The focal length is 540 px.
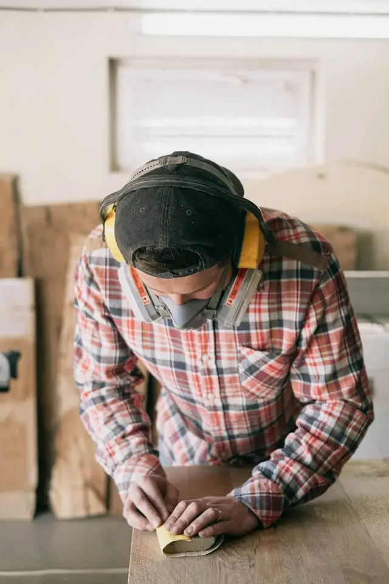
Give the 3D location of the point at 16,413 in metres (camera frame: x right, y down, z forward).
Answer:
(-0.89, 0.61, 2.72)

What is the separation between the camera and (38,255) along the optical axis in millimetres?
2771

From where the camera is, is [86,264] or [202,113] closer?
[86,264]

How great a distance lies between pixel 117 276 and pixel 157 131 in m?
1.70

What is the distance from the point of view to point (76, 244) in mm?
2721

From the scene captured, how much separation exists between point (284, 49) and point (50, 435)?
2.30 metres

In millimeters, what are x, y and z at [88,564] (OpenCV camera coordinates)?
(-475, 1219, 2432)

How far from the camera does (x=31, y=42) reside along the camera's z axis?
2.65m

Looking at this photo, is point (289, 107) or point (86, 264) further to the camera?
point (289, 107)

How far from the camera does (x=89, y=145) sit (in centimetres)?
271

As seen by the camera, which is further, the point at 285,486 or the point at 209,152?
the point at 209,152

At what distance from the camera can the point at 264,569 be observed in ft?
3.24

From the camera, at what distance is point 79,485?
2713mm

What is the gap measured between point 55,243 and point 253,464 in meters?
1.73

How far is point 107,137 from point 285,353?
185 centimetres

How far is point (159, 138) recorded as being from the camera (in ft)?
9.15

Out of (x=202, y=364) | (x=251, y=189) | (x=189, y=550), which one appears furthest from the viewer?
(x=251, y=189)

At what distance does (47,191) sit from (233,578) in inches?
87.0

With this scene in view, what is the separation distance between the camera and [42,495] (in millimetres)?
2857

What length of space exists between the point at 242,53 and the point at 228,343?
1912mm

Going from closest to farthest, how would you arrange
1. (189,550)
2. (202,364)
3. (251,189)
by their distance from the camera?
1. (189,550)
2. (202,364)
3. (251,189)

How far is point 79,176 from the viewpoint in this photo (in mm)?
2729

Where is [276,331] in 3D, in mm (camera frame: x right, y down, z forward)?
(186, 88, 1225)
